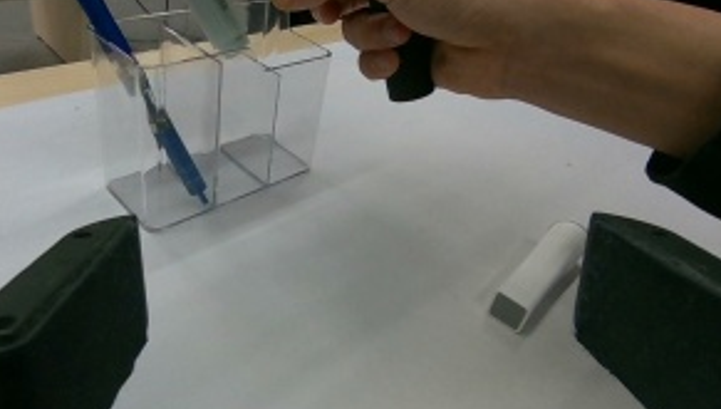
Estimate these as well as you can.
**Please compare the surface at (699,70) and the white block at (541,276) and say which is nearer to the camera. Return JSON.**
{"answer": "surface at (699,70)"}

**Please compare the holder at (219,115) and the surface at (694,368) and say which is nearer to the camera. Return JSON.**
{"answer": "surface at (694,368)"}

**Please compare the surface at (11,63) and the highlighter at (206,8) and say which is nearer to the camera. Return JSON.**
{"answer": "highlighter at (206,8)"}

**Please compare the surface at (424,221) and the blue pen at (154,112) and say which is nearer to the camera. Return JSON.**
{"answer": "blue pen at (154,112)"}

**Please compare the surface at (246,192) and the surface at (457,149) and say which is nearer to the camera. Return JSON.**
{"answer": "surface at (246,192)"}

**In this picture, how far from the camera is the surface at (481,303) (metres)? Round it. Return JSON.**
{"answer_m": 0.30}

